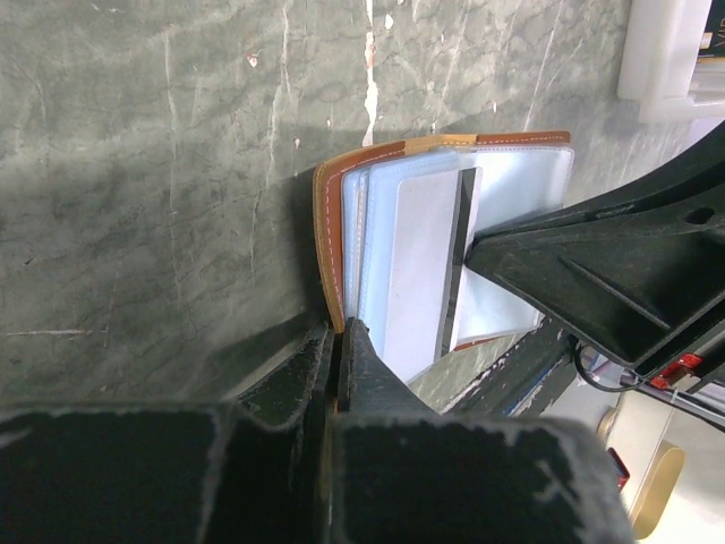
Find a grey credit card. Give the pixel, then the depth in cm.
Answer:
[417, 266], 16.8 cm

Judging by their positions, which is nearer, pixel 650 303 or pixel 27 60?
pixel 27 60

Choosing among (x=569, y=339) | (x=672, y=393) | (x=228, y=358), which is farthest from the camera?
(x=672, y=393)

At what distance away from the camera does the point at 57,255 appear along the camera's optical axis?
3.72 inches

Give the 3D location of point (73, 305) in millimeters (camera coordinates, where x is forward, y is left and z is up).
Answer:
(100, 65, -7)

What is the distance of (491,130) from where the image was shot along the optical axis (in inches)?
8.18

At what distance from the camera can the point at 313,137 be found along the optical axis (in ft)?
0.441

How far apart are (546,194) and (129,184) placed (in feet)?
0.563

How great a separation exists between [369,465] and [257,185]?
0.105 m

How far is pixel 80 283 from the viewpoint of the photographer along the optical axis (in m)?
0.099

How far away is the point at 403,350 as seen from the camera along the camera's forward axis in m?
0.179

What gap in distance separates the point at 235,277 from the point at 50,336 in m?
0.047

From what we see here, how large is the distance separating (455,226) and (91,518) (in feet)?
0.533

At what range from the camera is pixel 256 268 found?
0.134 m

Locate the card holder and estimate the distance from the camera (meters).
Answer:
(329,227), 0.125 meters

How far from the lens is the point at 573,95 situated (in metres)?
0.265

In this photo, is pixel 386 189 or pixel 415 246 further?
pixel 415 246

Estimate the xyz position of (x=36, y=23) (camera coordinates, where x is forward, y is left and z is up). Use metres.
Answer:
(0.081, 0.060, 0.046)

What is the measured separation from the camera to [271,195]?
130mm
